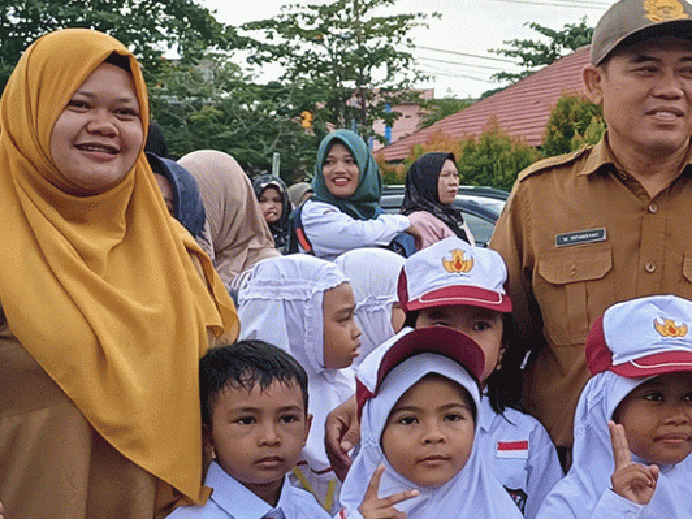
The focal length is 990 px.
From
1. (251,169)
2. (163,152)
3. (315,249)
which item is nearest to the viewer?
(163,152)

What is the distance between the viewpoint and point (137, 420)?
2479 millimetres

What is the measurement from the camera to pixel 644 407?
2777 mm

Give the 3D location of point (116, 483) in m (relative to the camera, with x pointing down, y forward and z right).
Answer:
(0.57, 2.53, -0.59)

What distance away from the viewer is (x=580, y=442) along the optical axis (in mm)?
2844

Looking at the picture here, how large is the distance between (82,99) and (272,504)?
1.25m

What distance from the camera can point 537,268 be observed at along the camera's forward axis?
310cm

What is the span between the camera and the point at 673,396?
2.79 metres

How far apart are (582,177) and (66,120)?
1565 mm

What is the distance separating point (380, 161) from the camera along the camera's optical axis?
59.3 feet

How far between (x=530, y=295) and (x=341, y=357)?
762mm

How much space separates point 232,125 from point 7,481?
59.5 ft

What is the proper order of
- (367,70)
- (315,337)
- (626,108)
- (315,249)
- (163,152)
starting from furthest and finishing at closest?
1. (367,70)
2. (315,249)
3. (163,152)
4. (315,337)
5. (626,108)

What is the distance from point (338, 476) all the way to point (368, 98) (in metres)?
23.5

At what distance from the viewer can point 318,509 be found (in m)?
2.89

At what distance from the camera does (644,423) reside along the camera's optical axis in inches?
109

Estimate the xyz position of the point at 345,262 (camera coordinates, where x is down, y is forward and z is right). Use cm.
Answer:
(1, 451, 0)

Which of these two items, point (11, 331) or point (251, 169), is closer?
point (11, 331)

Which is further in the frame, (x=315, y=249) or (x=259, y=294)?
(x=315, y=249)

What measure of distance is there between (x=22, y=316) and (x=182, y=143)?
58.3 feet

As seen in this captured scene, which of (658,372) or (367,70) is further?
(367,70)

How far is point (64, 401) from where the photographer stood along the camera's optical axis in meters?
2.43

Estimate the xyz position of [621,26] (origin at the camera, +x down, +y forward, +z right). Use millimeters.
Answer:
(-675, 2878, 797)
